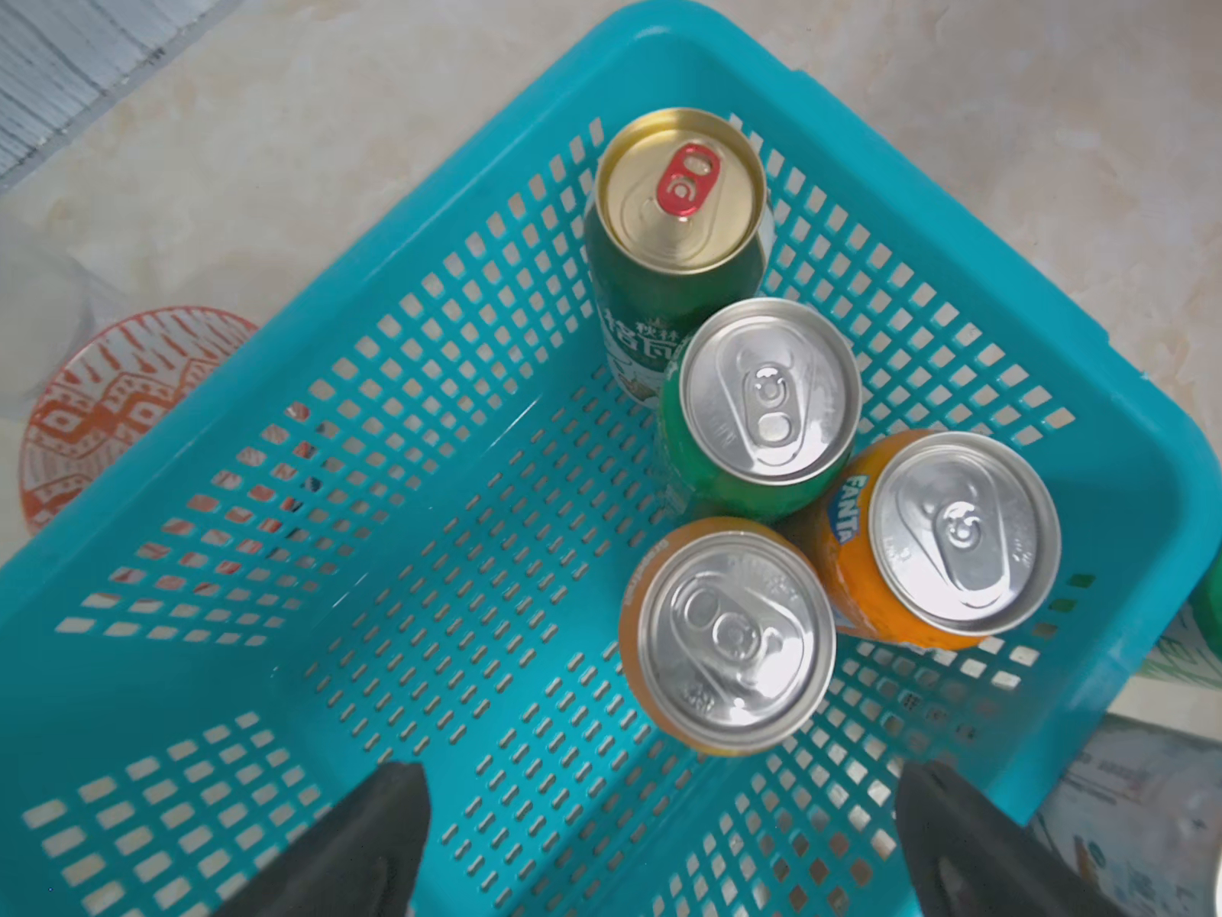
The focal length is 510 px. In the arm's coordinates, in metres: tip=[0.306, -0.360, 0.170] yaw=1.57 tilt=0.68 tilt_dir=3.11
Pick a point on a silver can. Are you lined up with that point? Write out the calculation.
Silver can: at (1157, 819)
Going straight down, the gripper lands at: (640, 721)
Gap right in the picture: about 0.123 m
Gap up in the picture: about -0.019 m
Picture right, in the arm's axes = (cos(yaw), sin(yaw)) = (cos(1.57), sin(1.57)) = (0.001, 1.000)
Picture up, in the arm's axes = (-sin(yaw), cos(yaw)) = (-1.000, 0.001)
Move = gap right * picture right + gap up * picture up = 0.123 * (0.001, 1.000) + (-0.019) * (-1.000, 0.001) = (0.019, 0.123) m
Goal = tip + move = (0.306, -0.360) + (0.019, 0.123) = (0.325, -0.237) m
Distance to move = sqrt(0.019^2 + 0.123^2) = 0.124 m
Lined up (within 0.02 m)? 0.124 >= 0.02, so no
